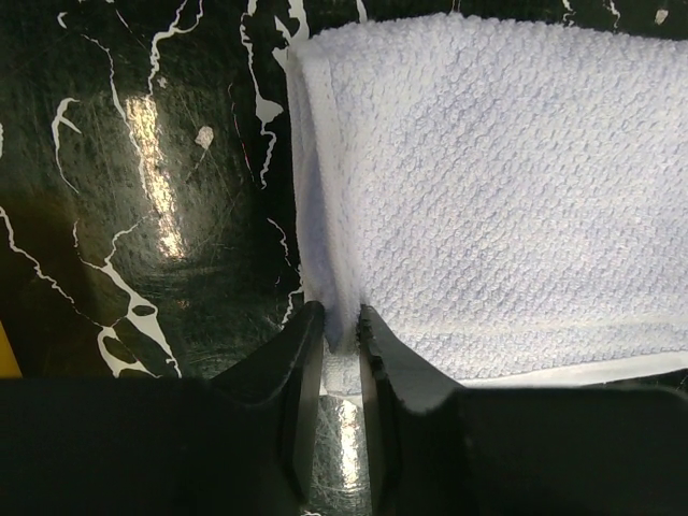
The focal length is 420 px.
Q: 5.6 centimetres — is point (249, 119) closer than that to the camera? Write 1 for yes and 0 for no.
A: 0
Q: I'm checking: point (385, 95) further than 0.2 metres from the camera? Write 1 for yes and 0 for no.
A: 0
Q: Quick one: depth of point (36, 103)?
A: In this image, the depth of point (36, 103) is roughly 11.6 centimetres.
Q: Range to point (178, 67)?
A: Point (178, 67) is at a depth of 11.9 centimetres.
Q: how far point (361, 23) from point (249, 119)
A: Measured in 3D, the distance from point (361, 23) to point (249, 119) is 4.4 centimetres.
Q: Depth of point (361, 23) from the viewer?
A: Relative to the camera, point (361, 23) sits at a depth of 12.2 centimetres.
